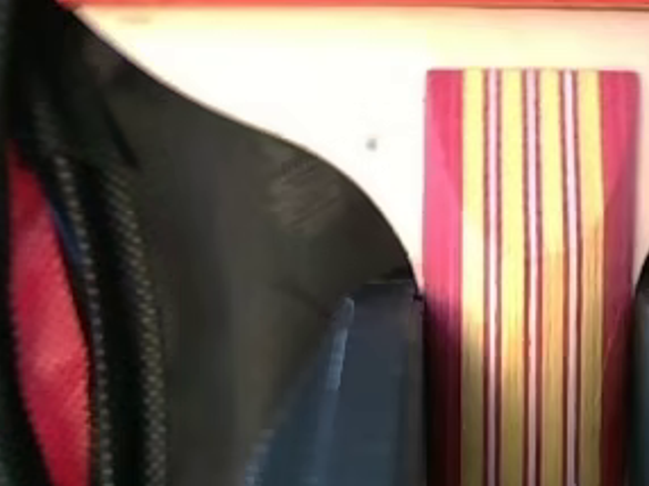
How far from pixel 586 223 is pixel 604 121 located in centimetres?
1.2

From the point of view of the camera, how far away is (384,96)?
111 mm

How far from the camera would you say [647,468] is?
97 millimetres

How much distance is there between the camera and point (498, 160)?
10.6 cm

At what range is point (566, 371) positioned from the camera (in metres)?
0.107

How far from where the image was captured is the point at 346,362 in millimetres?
95

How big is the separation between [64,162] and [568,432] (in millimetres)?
82

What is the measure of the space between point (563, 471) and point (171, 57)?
0.229ft

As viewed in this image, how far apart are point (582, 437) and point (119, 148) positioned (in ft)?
0.258

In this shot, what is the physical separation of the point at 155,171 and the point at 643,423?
79 mm

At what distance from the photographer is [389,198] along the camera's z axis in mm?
110

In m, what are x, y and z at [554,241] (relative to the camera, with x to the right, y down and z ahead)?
(0.027, 0.000, 0.104)

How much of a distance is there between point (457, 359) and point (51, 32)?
0.257 feet

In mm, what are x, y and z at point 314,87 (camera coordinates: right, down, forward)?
(-1, -19, 111)

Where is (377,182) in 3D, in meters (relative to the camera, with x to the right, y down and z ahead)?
(0.007, -0.007, 0.110)

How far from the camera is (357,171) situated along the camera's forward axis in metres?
0.111

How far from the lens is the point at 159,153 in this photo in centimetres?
13.7

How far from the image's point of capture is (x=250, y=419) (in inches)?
5.29
